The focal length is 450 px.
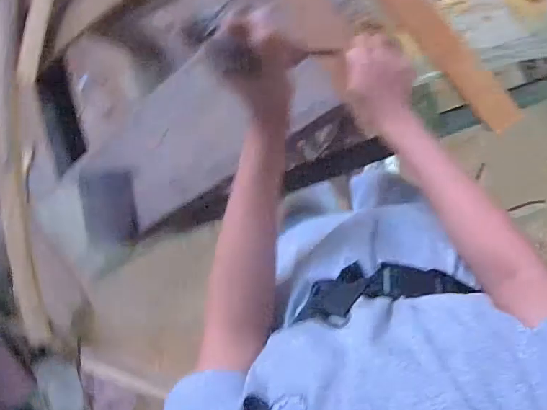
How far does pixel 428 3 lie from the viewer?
0.453 meters

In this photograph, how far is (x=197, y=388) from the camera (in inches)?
12.34

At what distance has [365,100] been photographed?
0.457 metres

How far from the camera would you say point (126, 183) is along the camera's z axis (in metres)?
0.571

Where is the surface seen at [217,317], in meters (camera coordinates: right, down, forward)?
(-0.051, 0.097, 0.377)

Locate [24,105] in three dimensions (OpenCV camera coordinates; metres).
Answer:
(-0.403, -0.142, 0.611)

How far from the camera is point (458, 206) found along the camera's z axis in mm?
384

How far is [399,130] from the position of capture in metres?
0.431

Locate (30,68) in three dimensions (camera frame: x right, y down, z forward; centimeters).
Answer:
(-39.6, -19.8, 60.1)

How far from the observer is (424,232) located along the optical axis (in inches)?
16.77

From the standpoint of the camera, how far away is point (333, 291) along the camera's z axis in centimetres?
36.9

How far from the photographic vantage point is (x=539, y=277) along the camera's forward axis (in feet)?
0.996
